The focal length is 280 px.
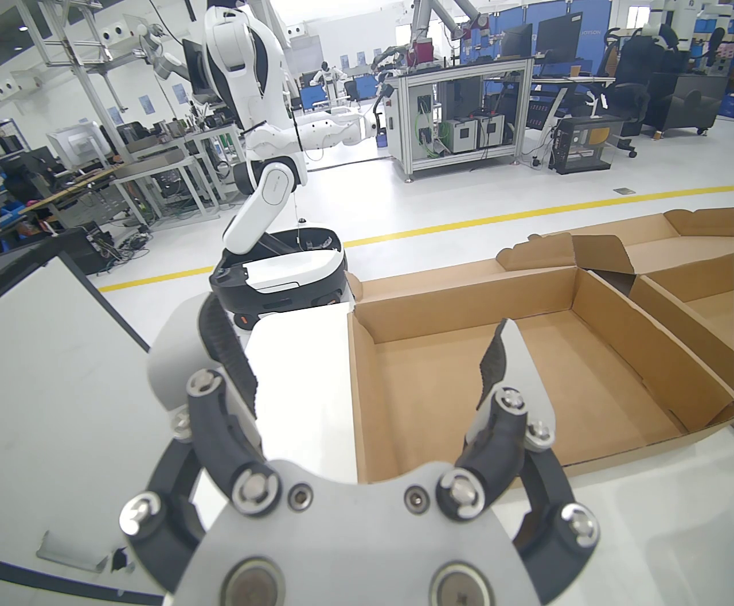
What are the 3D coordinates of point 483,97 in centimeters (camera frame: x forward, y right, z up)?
(303.2, 144.0, 241.2)

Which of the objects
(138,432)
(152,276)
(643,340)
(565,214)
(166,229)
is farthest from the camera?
(166,229)

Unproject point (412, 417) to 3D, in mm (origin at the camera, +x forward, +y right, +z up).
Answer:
(306, 60, -124)

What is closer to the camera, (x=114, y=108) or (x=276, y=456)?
(x=276, y=456)

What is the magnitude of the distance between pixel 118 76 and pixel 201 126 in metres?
2.423

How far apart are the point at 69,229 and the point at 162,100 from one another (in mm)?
3146

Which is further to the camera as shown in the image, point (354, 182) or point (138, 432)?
point (354, 182)

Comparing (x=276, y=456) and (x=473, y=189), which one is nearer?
(x=276, y=456)

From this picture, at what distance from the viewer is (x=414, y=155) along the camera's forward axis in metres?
2.888

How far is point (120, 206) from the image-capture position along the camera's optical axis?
3511mm

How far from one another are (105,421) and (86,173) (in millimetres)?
4079

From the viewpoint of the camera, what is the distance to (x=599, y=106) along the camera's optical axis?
9.162ft

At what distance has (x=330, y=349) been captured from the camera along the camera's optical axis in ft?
1.378

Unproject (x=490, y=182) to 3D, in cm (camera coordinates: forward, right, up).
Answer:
(255.5, 125.6, 117.9)

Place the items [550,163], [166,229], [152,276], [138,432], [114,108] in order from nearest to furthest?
[138,432]
[152,276]
[550,163]
[166,229]
[114,108]

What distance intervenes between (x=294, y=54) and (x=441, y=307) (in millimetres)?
5804

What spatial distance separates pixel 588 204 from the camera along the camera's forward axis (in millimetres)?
1990

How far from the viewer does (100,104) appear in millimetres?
3054

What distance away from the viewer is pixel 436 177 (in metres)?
2.878

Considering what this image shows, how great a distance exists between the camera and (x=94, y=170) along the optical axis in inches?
117.25

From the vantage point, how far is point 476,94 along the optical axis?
2904 mm

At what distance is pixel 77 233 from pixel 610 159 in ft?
16.871

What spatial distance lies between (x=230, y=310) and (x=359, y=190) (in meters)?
2.124
